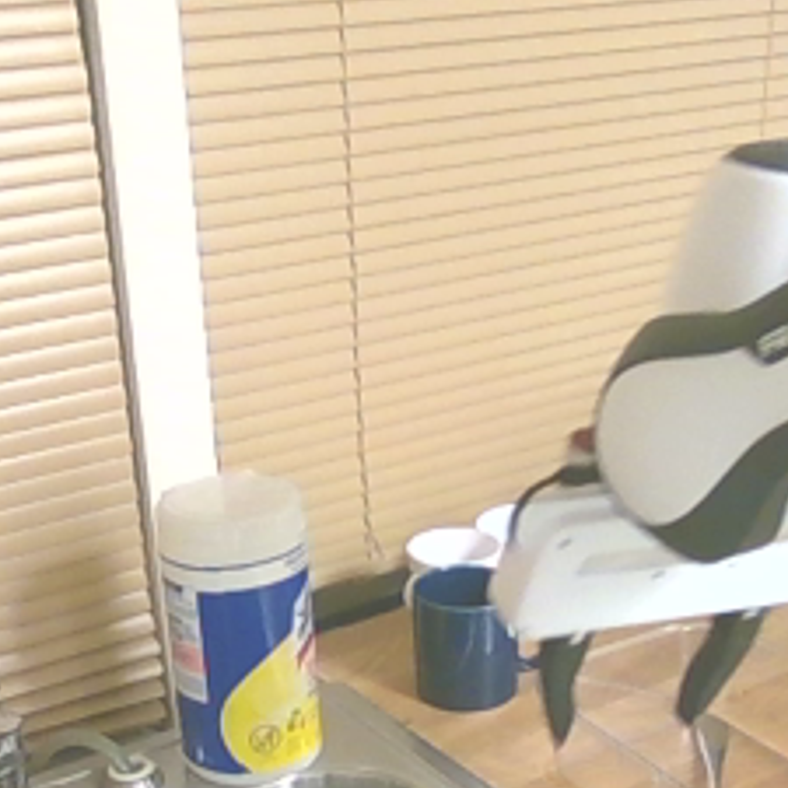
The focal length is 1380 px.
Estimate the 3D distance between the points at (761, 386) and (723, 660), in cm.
31.9
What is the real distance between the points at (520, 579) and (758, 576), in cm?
13.9
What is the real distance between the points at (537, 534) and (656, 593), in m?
0.09
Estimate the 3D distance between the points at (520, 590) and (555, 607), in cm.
2.5
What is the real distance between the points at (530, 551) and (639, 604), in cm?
7.8
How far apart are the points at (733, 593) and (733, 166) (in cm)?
23.9
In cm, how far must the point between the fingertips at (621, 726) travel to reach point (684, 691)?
4.4
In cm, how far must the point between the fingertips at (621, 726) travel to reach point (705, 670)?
5.9
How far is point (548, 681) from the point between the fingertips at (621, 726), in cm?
6.8
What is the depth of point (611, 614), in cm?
72.5
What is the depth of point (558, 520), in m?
0.68
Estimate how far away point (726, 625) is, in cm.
76.9
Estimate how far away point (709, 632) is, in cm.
78.6
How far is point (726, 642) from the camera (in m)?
0.78
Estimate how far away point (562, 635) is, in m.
0.74
